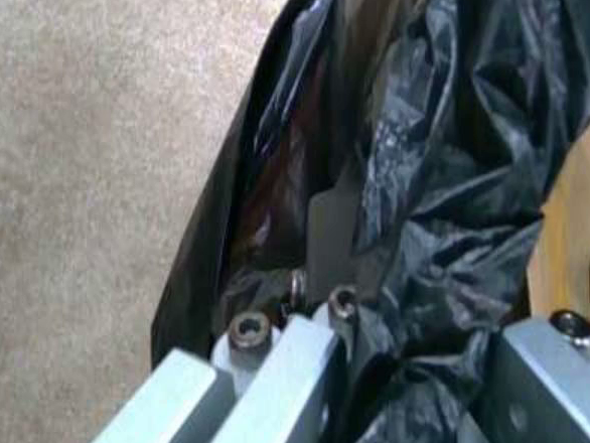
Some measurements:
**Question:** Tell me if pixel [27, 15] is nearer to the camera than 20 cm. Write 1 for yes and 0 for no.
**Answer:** 0

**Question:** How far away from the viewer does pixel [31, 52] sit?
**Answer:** around 40.1 cm

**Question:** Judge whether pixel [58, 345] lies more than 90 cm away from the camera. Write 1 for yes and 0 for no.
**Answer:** 0

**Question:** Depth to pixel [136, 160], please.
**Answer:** around 40.1 cm

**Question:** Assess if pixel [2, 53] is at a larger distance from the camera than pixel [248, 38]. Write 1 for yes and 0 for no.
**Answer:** 0

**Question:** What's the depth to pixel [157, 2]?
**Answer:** around 45.2 cm

